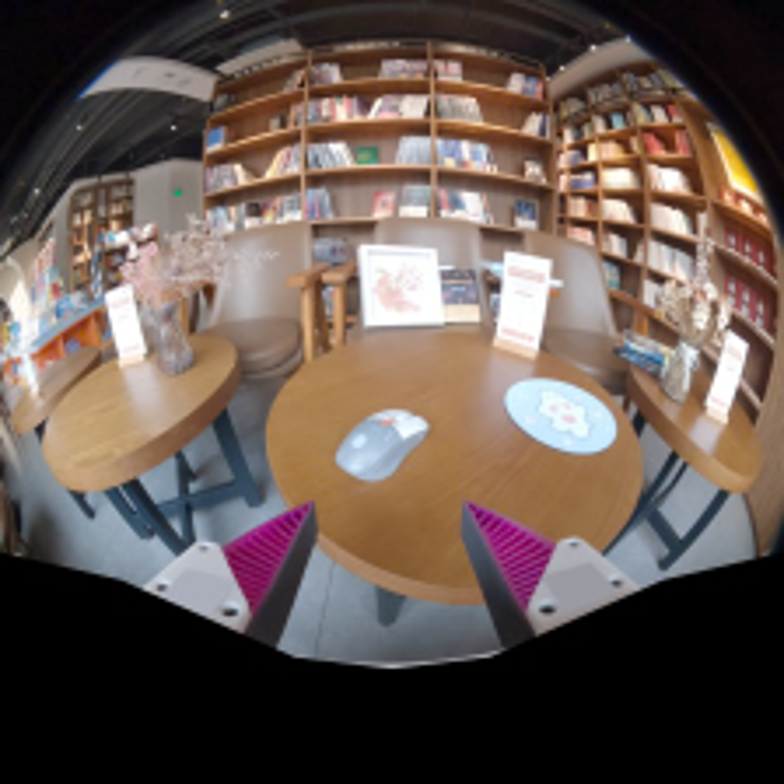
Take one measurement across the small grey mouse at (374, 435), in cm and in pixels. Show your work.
True span ~ 6.1 cm
Edge pixels: (361, 422), (398, 459)
Apparent span = sqrt((398 - 361)**2 + (459 - 422)**2) = 52 px
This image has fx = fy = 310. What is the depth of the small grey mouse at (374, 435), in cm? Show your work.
Distance from the camera = focal length * true span / apparent span = 310 * 6.1 / 52 = 36.4 cm
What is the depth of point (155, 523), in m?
0.452
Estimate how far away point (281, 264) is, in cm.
114.6
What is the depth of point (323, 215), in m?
1.815
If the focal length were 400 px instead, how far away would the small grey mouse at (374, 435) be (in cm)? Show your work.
Distance from the camera = focal length * true span / apparent span = 400 * 6.1 / 52 = 46.9 cm
